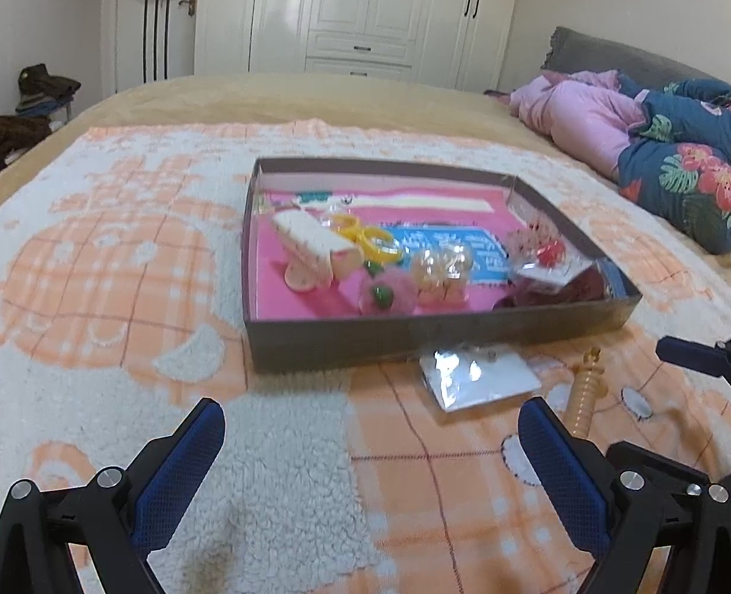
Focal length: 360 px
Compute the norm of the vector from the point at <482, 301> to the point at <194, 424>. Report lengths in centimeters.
About 21.6 cm apart.

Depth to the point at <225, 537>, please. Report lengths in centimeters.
It's 11.1 cm away.

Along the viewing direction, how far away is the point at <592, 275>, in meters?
I'd estimate 0.249 m.

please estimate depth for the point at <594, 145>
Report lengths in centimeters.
The camera is 72.3 cm from the point at <594, 145>.

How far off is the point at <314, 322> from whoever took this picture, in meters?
About 0.168 m from the camera.

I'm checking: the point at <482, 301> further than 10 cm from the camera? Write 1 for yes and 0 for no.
1

